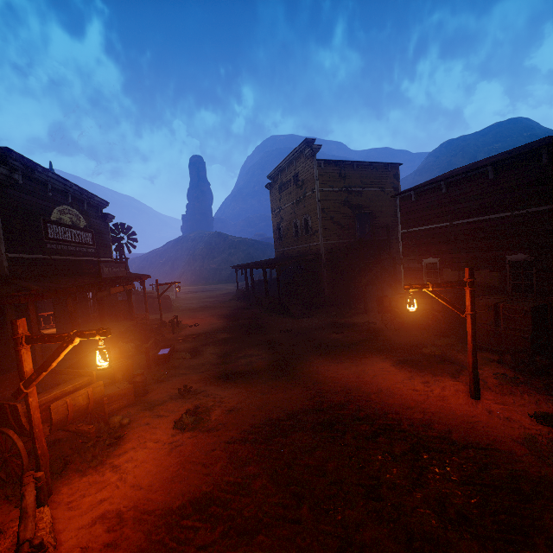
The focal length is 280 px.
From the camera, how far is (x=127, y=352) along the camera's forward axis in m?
13.1

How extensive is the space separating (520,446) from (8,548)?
8.54m

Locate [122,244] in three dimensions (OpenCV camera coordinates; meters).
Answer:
(-13.25, -2.78, 23.75)

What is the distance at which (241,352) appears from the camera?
1258 cm

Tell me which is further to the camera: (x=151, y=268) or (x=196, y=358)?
(x=151, y=268)

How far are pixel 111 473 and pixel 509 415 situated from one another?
8.76 m

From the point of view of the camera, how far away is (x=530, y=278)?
18328 mm

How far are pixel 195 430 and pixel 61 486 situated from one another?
8.67ft

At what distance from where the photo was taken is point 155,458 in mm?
5973

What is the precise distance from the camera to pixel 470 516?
4.10 m

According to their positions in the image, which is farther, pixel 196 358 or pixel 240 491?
pixel 196 358

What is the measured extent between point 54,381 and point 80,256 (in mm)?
9911

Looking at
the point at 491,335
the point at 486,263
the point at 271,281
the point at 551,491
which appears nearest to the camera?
the point at 551,491

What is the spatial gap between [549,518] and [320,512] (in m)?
3.26

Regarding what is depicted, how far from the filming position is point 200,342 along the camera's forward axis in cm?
1474

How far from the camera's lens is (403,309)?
44.1ft

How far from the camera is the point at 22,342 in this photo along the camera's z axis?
484 cm

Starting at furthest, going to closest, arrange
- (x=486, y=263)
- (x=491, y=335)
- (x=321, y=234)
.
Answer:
(x=321, y=234), (x=486, y=263), (x=491, y=335)

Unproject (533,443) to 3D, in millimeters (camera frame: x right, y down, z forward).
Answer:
(5004, 3255, 5383)

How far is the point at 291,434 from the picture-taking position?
20.9 ft

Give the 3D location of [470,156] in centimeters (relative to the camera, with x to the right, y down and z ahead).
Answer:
(5301, -3270, 7556)

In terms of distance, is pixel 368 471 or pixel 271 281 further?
pixel 271 281

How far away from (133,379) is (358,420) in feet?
22.9
